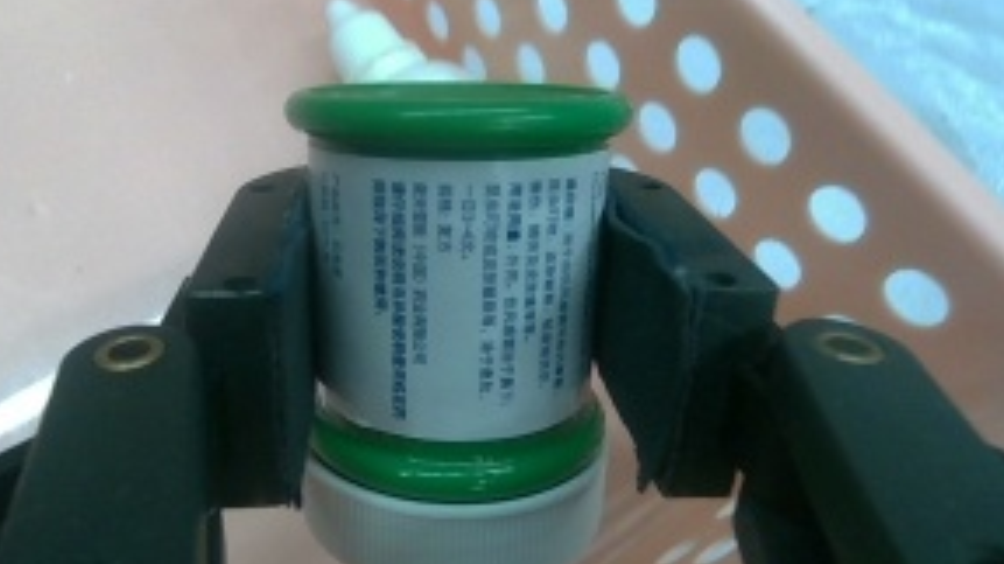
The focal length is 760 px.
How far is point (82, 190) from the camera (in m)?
0.174
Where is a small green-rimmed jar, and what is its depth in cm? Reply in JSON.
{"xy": [456, 166], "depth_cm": 8.3}
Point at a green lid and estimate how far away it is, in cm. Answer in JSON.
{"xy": [467, 120], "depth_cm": 8.0}
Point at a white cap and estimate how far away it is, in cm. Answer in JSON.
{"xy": [439, 548], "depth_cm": 9.1}
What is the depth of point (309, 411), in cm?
9.5
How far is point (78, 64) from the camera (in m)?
0.188
